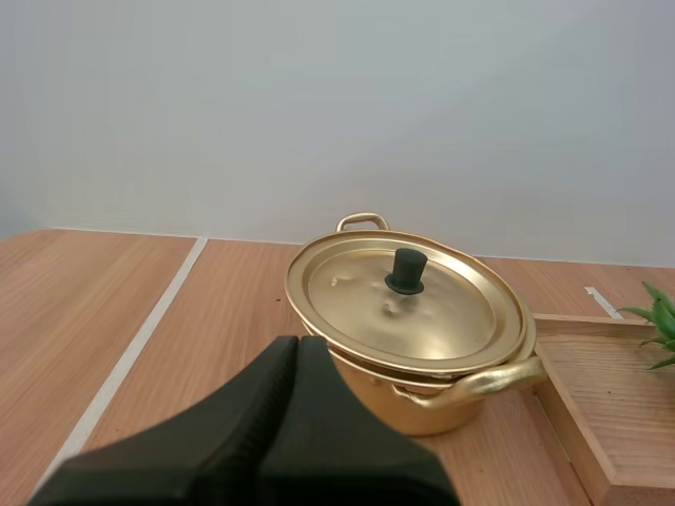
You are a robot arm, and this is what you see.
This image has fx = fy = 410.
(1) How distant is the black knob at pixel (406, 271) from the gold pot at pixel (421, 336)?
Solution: roughly 0.048 m
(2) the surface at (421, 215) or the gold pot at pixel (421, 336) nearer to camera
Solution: the gold pot at pixel (421, 336)
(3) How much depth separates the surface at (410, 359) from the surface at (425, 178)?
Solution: roughly 0.232 m
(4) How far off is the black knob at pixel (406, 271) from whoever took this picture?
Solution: roughly 0.278 m
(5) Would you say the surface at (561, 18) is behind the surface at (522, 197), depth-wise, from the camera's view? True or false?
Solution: false
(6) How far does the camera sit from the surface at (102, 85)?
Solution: roughly 0.408 m
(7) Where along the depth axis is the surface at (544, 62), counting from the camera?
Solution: roughly 0.401 m
